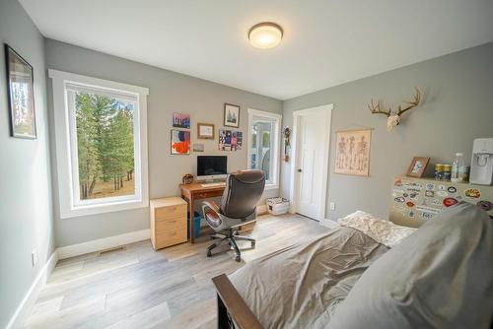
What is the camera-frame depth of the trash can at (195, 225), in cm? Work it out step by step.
Edge pixels: (195, 211), (195, 237)
Real span across the line of sight ≈ 38.3 cm
Span in the image = 237 - 211 = 26 px
Focal length ≈ 180 px
Distance = focal length * real span / span in the image = 180 * 38.3 / 26 = 265.2 cm
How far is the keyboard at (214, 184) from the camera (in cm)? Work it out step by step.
Edge pixels: (200, 185), (225, 183)
Real span across the line of sight ≈ 38.2 cm
Span in the image = sqrt((225 - 200)^2 + (185 - 183)^2) = 25 px
Distance = focal length * real span / span in the image = 180 * 38.2 / 25 = 275.0 cm
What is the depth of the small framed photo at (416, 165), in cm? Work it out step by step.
Edge pixels: (422, 156), (413, 177)
Real span across the line of sight ≈ 26.8 cm
Span in the image = sqrt((422 - 413)^2 + (177 - 156)^2) = 23 px
Distance = focal length * real span / span in the image = 180 * 26.8 / 23 = 209.7 cm
